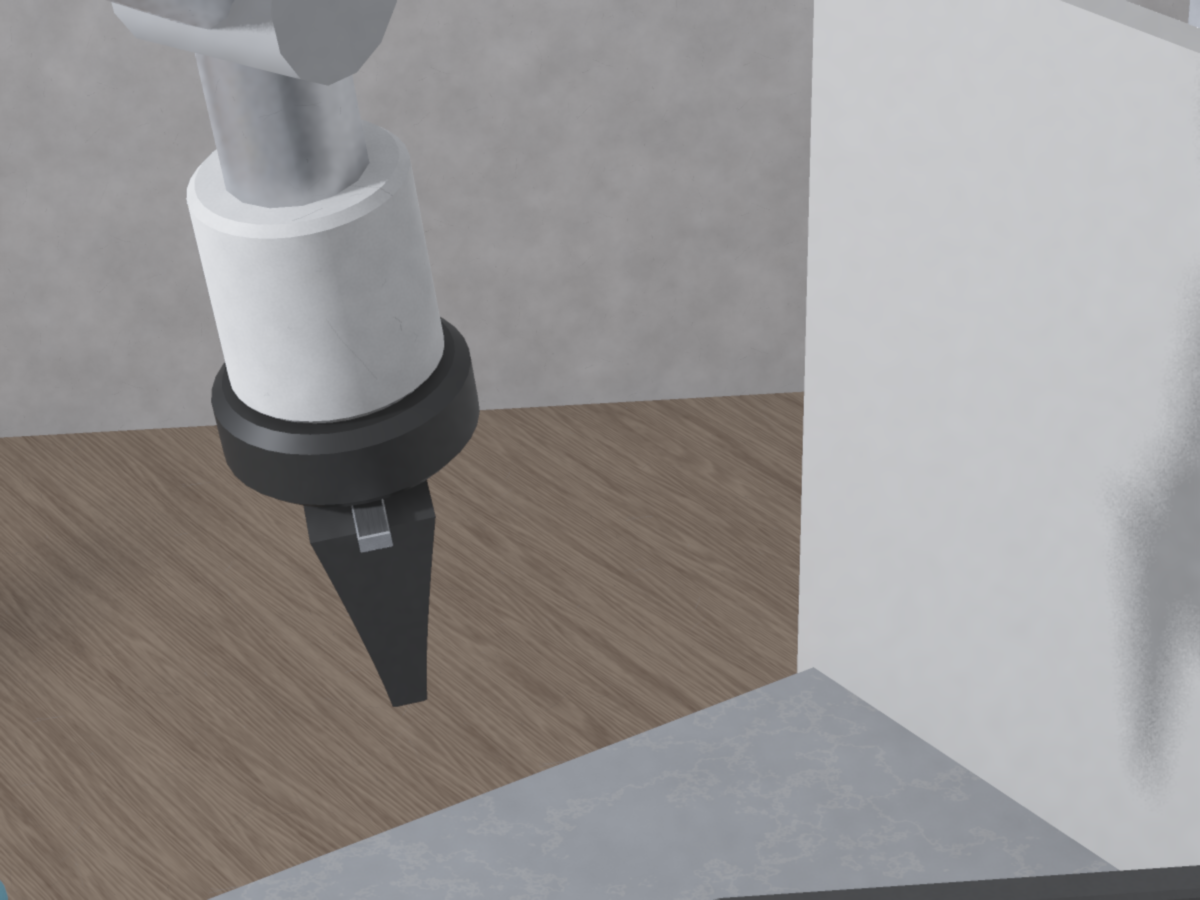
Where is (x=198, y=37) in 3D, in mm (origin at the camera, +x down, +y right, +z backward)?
(-120, -117, -907)

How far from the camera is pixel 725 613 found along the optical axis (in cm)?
299.6

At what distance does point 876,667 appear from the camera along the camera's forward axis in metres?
1.421

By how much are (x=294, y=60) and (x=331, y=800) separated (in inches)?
73.54

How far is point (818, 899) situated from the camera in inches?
18.54

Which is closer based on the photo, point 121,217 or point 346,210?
point 346,210

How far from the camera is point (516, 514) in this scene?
318.0cm

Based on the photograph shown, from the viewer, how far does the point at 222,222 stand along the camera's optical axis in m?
0.941

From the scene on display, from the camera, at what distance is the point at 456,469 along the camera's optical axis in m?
3.271

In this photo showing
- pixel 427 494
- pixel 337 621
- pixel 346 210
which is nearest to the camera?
pixel 346 210

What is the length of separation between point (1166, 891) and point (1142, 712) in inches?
32.00

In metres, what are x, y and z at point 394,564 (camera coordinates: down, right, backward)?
(0.037, -0.066, -1.001)

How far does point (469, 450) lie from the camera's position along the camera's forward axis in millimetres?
3310

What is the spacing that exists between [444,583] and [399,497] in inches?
81.04

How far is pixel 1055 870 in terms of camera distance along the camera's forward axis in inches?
51.69

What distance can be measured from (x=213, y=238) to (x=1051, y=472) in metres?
0.456

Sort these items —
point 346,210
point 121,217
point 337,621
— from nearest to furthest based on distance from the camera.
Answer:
point 346,210, point 337,621, point 121,217

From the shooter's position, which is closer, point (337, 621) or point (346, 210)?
point (346, 210)

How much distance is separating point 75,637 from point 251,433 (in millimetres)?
2029

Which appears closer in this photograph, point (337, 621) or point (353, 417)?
point (353, 417)

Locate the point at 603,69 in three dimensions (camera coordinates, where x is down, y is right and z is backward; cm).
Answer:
(-39.5, 0.4, -323.8)

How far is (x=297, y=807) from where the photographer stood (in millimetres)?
2700

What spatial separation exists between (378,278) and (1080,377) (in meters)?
0.395
